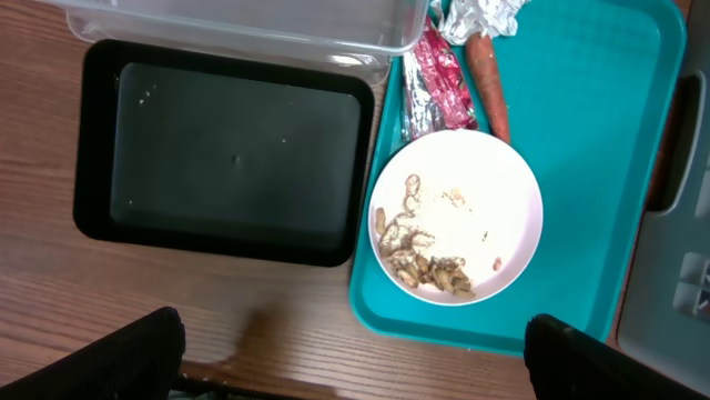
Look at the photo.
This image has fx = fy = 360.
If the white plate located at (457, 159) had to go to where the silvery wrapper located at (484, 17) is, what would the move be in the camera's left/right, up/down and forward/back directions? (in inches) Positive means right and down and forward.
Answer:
[0.7, -5.3, -1.4]
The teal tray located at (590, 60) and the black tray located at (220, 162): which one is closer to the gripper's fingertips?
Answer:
black tray
